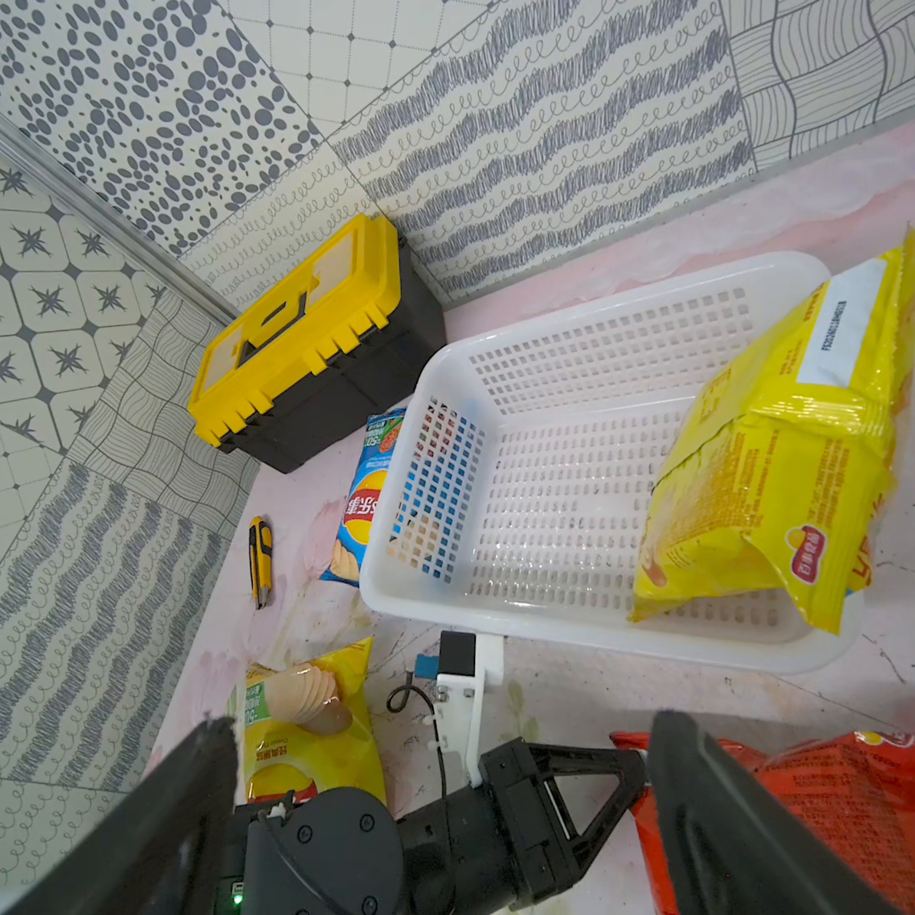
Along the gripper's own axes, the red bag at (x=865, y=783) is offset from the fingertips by 0.209 meters to the right, 0.162 meters down and 0.097 meters forward.
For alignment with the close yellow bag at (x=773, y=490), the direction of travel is right.
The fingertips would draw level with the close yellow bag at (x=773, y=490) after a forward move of 0.130 meters.
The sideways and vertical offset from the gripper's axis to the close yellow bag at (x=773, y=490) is 0.144 meters to the right and 0.026 meters down.
